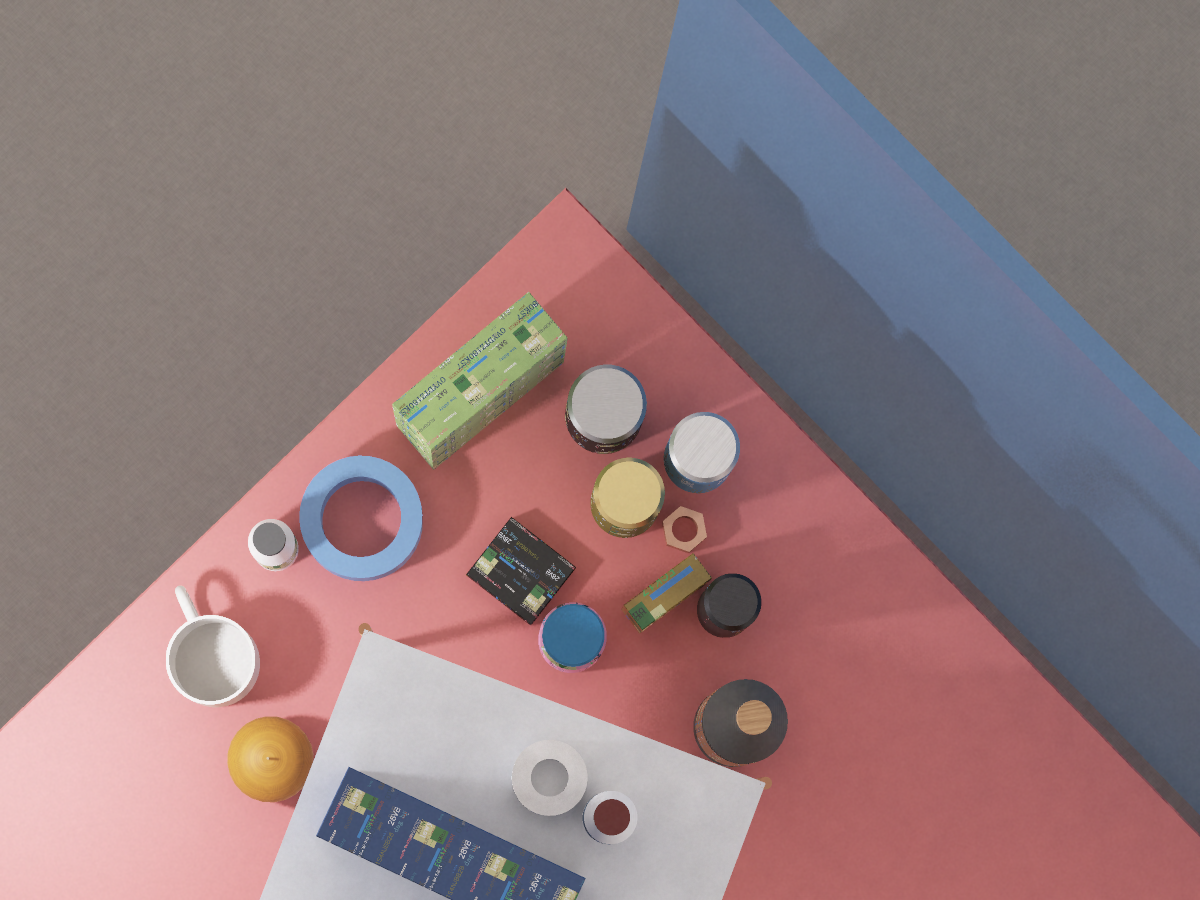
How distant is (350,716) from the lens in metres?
3.400

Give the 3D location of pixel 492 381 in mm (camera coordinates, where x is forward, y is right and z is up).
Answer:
(3620, -98, 62)

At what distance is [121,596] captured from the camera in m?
4.713

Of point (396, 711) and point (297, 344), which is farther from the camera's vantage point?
point (297, 344)

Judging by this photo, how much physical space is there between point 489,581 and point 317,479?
0.189m

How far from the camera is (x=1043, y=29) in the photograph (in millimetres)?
4812

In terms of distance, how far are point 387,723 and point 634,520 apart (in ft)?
1.281

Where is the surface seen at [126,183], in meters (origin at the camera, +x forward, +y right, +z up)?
(4.761, -0.566, 0.318)

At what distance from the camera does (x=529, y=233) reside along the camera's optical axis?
12.558ft

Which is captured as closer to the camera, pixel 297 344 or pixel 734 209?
pixel 734 209

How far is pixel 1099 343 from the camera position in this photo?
326.9 cm

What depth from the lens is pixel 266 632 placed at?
12.411 feet

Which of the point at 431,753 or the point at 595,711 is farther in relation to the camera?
the point at 595,711

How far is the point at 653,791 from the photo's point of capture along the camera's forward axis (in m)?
3.401

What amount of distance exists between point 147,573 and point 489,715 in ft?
4.552

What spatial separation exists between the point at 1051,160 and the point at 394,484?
1334mm

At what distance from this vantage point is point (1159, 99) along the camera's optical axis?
480.8 centimetres

